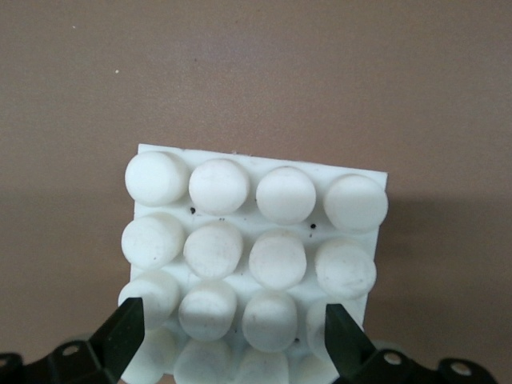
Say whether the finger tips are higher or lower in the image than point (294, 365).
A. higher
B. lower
A

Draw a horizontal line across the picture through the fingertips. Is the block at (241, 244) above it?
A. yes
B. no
A

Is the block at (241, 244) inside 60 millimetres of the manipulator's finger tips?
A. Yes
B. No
A

